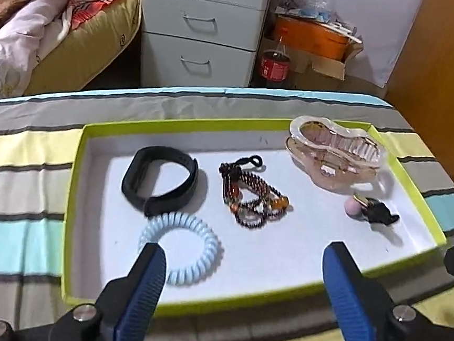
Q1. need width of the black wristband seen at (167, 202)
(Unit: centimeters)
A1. 5.3 centimeters

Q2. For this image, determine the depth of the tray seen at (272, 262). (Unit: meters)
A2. 0.221 meters

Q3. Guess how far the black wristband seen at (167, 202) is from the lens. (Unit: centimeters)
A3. 22.2 centimeters

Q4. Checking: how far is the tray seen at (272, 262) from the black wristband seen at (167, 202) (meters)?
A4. 0.085 meters

